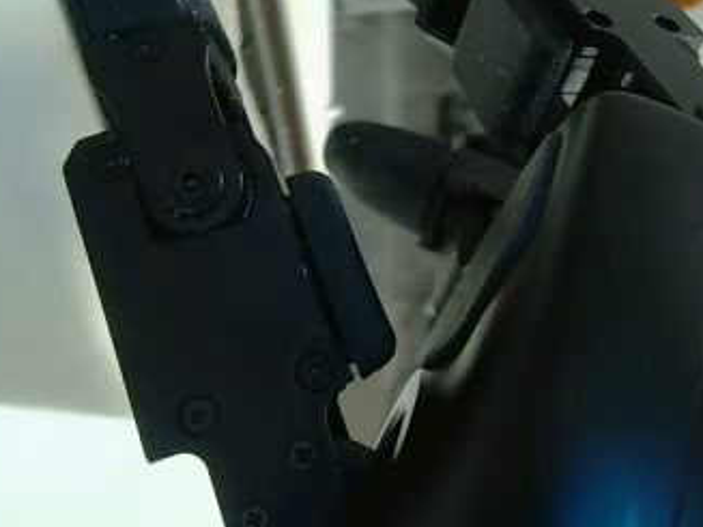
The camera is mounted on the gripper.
Prompt: From where the camera sits, does point (173, 480) lie nearer than point (175, 319)? Return a boolean.
Response: False

Prompt: Estimate depth: point (132, 480). In mm, please. Leave out the unit.
Response: 382

Prompt: At what distance from the camera does point (233, 300) appear, in mm? Leave out the unit.
Response: 74

Prompt: Estimate how far from the lens point (284, 287) is. In mm, please. Leave out the unit.
Response: 74

Prompt: what depth is point (166, 248) at
In mm, please. Leave out the unit.
Response: 74

Prompt: camera to point (155, 188) distance pls
In mm, please. Leave out the unit.
Response: 74

